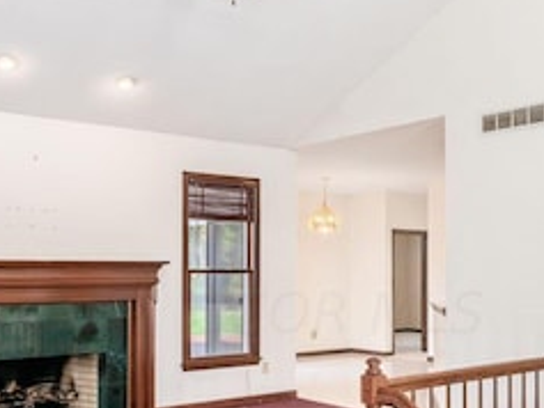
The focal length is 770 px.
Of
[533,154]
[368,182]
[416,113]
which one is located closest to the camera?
[533,154]

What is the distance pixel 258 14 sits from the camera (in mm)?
5995

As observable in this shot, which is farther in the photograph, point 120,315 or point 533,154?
point 120,315

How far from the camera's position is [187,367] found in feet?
24.5

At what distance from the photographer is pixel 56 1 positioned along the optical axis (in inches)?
215

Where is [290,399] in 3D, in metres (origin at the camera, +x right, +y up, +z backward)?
(0.20, -2.11, -8.03)

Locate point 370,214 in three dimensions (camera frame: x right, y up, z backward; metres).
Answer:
(1.62, -0.19, -12.46)

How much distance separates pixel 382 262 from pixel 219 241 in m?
4.92

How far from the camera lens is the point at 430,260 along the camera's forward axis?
10894 millimetres

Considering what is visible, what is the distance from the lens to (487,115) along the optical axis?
6089 mm

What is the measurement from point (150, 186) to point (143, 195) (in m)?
0.12

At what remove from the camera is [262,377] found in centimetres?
801

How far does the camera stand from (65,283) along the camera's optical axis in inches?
263

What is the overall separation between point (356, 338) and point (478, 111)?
7141 millimetres

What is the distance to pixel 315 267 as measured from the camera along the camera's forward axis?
12.5 m

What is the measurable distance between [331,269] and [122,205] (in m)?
5.99

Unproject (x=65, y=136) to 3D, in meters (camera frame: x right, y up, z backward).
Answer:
(-1.79, 0.56, -7.04)

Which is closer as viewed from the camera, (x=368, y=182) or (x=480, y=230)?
(x=480, y=230)

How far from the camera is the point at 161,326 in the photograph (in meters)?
7.39

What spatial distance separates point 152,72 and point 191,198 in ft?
5.31

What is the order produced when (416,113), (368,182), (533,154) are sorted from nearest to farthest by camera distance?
(533,154) → (416,113) → (368,182)

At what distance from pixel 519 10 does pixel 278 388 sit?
4.46 metres
